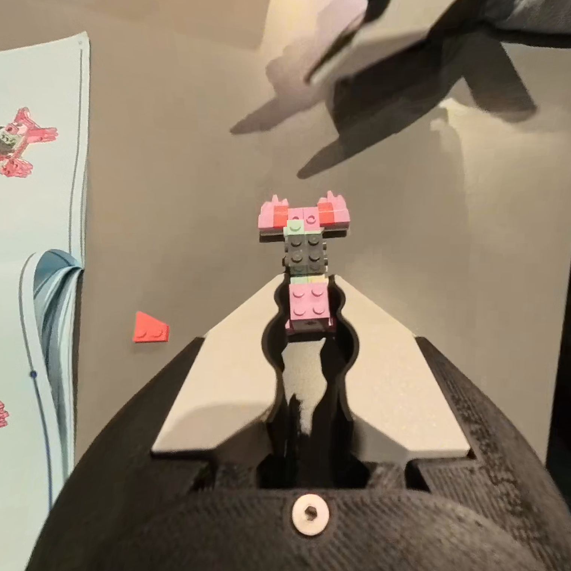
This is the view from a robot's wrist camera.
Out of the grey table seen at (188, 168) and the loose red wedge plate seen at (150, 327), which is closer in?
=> It's the loose red wedge plate.
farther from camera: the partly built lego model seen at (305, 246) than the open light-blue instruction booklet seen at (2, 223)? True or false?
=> False
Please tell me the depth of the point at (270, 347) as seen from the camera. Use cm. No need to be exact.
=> It's about 9cm away.
